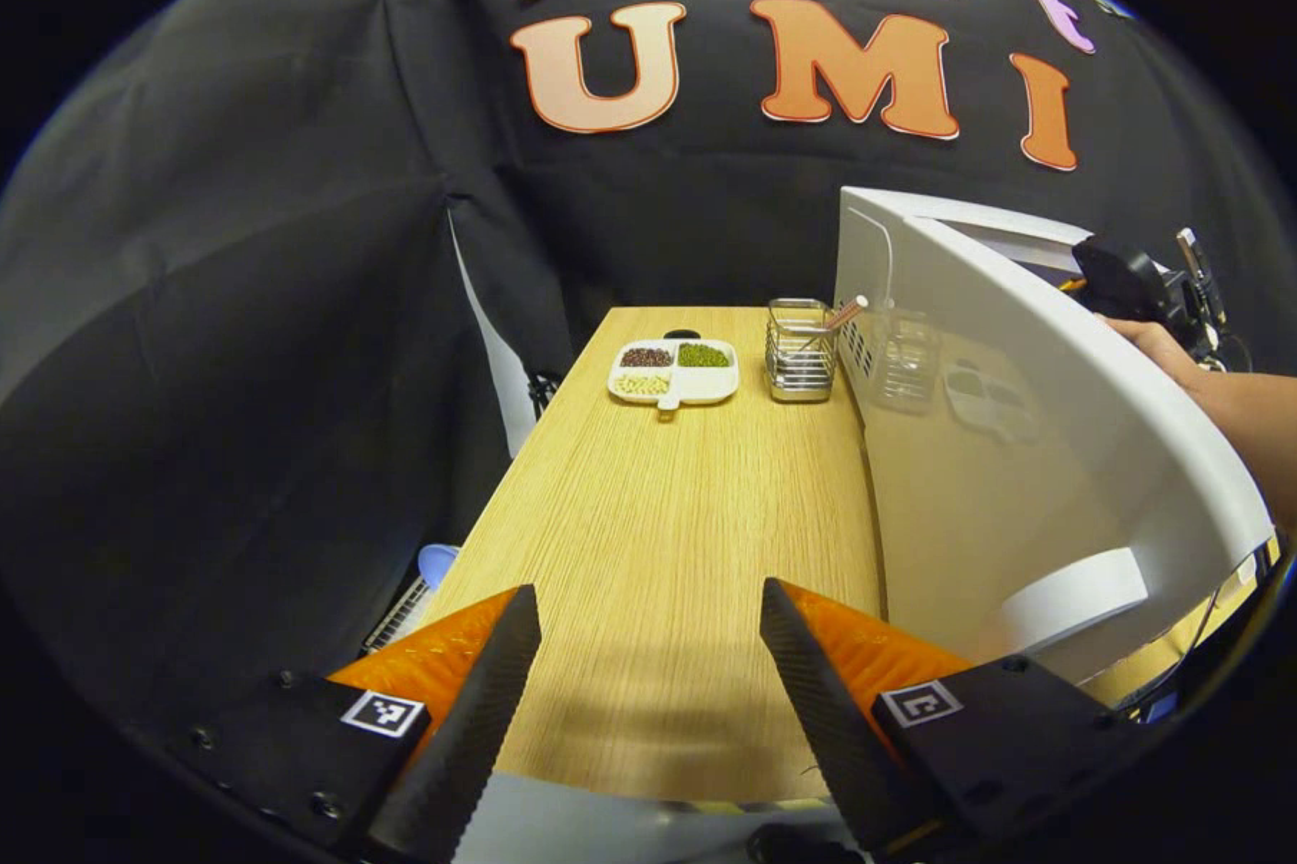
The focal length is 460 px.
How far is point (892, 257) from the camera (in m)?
0.331
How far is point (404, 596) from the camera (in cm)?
80.1
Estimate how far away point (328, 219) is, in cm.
53.0
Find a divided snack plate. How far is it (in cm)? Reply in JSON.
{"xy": [701, 386], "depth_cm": 54.7}
